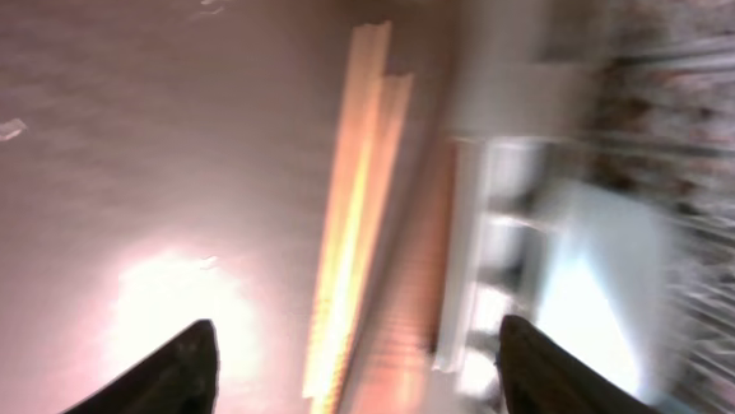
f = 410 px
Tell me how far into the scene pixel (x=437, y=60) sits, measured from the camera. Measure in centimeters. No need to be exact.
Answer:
Maybe 25 centimetres.
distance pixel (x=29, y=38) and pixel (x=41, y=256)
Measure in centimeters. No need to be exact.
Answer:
Around 12 centimetres.
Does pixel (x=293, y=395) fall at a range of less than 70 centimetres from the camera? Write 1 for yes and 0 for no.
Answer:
1
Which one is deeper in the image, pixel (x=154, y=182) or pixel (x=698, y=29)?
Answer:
Pixel (x=698, y=29) is deeper.
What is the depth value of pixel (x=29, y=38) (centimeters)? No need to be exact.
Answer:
20 centimetres, roughly.
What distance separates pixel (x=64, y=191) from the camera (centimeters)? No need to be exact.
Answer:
The camera is 22 centimetres from pixel (x=64, y=191).
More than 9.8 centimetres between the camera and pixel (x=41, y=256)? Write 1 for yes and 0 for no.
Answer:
1
